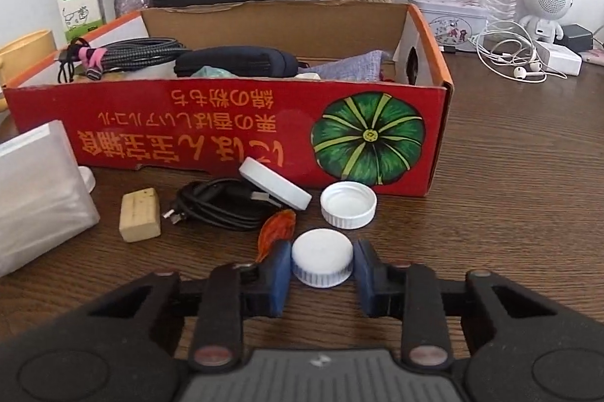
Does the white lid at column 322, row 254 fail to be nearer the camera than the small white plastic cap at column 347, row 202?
No.
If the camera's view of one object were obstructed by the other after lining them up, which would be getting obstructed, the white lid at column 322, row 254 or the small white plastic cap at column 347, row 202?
The small white plastic cap.
